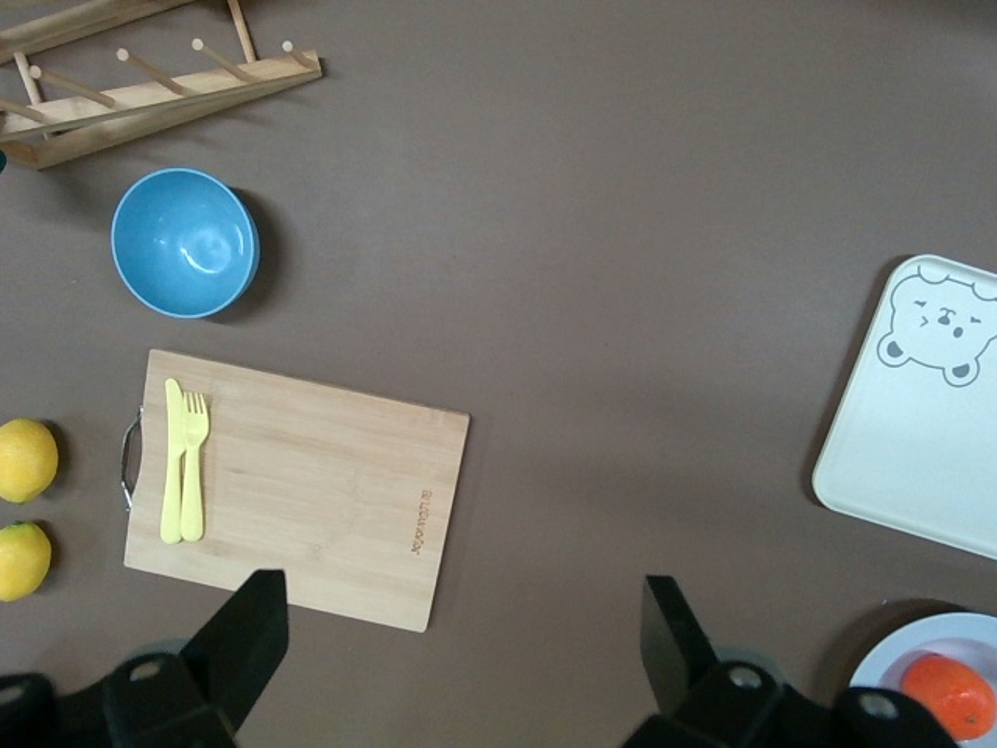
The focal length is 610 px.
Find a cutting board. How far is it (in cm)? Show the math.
Position in the image: (331, 482)
Endpoints: (143, 459), (447, 524)
Apparent span = √((447 − 143)² + (524 − 459)²) = 311 px
Physical span ≈ 32.3 cm
Depth = focal length × physical span / apparent span = 610 × 32.3 / 311 = 63.4 cm
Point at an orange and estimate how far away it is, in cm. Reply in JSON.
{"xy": [951, 689], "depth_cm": 59.8}
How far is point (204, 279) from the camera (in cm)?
59.3
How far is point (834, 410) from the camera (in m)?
0.607
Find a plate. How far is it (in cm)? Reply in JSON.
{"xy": [963, 638], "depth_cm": 62.0}
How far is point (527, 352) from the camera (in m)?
0.608
